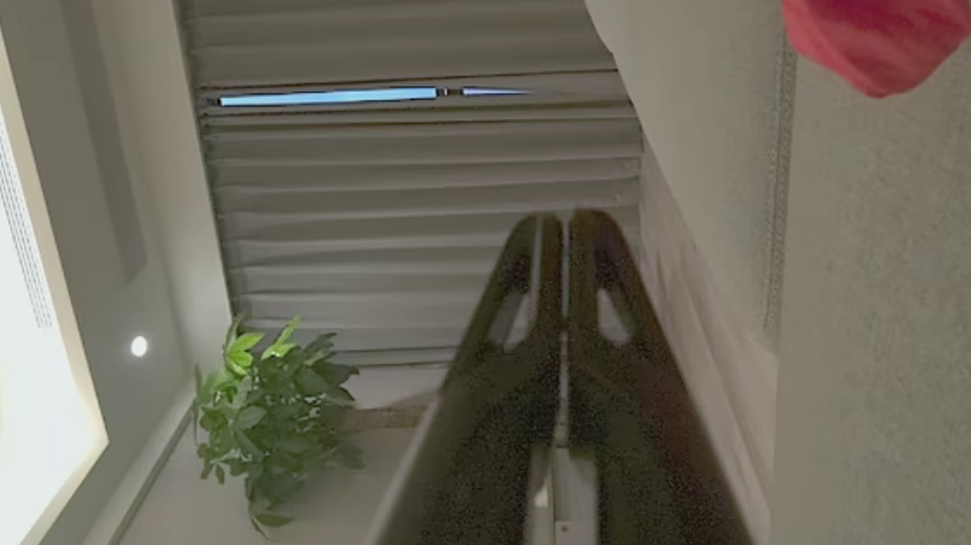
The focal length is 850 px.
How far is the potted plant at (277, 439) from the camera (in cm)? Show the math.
Actual size ~ 77.4 cm
Opposite edges: (271, 333), (282, 524)
Apparent size = sqrt((282 - 271)**2 + (524 - 333)**2) = 191 px
Distance = focal length * actual size / apparent size = 850 * 77.4 / 191 = 344.5 cm
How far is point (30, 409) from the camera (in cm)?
308.7
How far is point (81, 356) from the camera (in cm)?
330.1
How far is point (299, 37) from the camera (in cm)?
373.0
